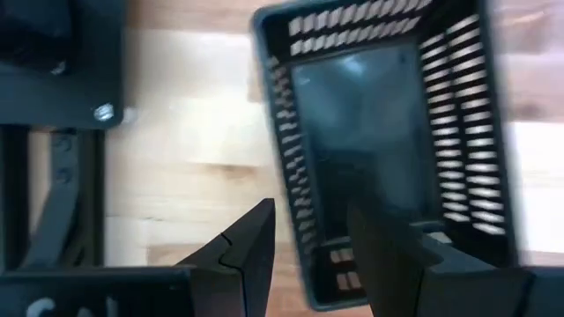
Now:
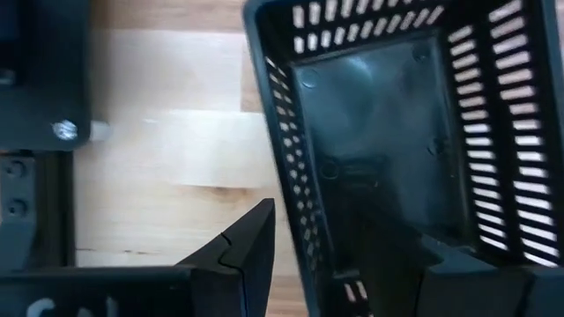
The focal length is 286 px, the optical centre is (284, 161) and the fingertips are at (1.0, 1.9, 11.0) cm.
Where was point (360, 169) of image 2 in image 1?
[348, 156]
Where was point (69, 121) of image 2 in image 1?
[107, 105]
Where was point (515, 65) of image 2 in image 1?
[470, 67]
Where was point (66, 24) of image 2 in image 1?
[107, 25]
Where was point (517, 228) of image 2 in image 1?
[475, 203]
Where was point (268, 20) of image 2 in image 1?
[271, 27]
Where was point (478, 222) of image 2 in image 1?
[443, 201]
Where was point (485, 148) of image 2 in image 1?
[449, 137]
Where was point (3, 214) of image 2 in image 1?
[51, 182]
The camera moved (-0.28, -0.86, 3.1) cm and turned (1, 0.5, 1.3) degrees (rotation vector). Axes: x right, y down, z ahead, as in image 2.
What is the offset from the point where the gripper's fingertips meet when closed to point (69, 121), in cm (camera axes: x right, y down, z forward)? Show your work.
Match in image 1: (107, 105)
Lens distortion: small
With the camera's turn undone = (107, 105) rotated by (-1, -0.5, -1.3) degrees = (103, 114)
Disparity in x = 103 - 69 = 34 px
Pixels from centre = 103 - 284 = -181 px
Depth = (focal length * move right - pixels from centre * move ahead) / disparity = (286 * (-0.28) - (-181) * 3.1) / 34 = (-80.08 - (-561.1)) / 34 = 481.02 / 34 = 14.1 cm
Right of the camera ≈ -10.8 cm
Down from the camera ≈ -2.0 cm
Offset = (right, down, depth) - fingertips = (-10.8, -2.0, 14.1) - (1.0, 1.9, 11.0) = (-11.8, -3.9, 3.1) cm
Between the fingers? no
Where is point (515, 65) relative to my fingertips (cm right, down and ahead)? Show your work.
Match in image 1: (470, 67)
Lens distortion: small
With the camera's turn undone = (470, 67) rotated by (-1, -0.5, -1.3) degrees = (463, 69)
Disparity in x = 463 - 515 = -52 px
Pixels from centre = 463 - 284 = 179 px
Depth = (focal length * move right - pixels from centre * move ahead) / disparity = (286 * (-0.28) - 179 * 3.1) / (-52) = (-80.08 - 554.9) / (-52) = -634.98 / (-52) = 12.2 cm
Right of the camera ≈ 10.0 cm
Down from the camera ≈ -4.2 cm
Offset = (right, down, depth) - fingertips = (10.0, -4.2, 12.2) - (1.0, 1.9, 11.0) = (9.0, -6.1, 1.2) cm
Between the fingers? no
